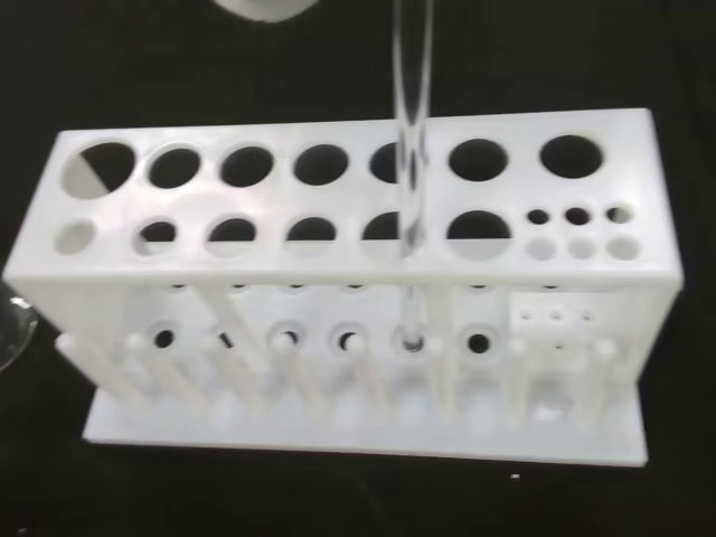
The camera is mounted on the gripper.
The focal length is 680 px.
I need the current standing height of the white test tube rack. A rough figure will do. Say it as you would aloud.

Eighty-nine millimetres.

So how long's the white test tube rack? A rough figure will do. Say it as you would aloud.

Two hundred twenty-five millimetres.

